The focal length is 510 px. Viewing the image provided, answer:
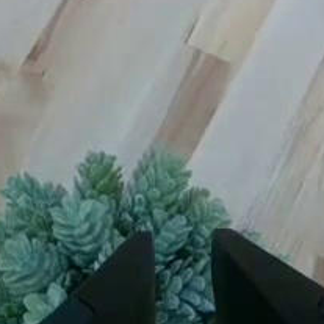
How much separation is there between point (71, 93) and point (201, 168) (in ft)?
0.326

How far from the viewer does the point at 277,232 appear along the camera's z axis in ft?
0.987

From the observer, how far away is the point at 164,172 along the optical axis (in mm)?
194

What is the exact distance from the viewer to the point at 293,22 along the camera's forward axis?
33.3cm

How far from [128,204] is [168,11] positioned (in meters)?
0.189

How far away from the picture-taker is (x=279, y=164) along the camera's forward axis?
0.311m

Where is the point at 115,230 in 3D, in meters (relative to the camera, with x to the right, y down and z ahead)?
(-0.018, 0.025, 0.187)

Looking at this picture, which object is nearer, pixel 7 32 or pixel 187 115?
pixel 187 115

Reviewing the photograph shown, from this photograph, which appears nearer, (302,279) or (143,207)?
(302,279)

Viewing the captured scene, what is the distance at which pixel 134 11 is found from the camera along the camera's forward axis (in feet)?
1.133

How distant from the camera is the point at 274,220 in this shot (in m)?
0.303

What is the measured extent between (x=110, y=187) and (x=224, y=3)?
0.609 ft

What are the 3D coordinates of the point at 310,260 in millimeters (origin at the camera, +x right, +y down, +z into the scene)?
(85, 57, 295)

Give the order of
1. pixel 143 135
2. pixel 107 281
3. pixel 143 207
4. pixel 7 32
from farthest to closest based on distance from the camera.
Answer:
pixel 7 32 > pixel 143 135 > pixel 143 207 > pixel 107 281

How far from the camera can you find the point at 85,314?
68 mm

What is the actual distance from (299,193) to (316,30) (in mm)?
107

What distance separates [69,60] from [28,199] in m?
0.164

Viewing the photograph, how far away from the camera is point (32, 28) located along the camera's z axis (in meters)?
0.349

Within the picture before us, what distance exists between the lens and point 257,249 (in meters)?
0.096

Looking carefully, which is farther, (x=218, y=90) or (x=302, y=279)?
(x=218, y=90)

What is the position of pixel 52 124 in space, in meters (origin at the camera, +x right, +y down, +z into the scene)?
(-0.072, -0.025, 0.330)

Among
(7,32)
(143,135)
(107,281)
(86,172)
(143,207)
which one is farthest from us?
(7,32)

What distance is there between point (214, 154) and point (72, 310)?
0.252 meters
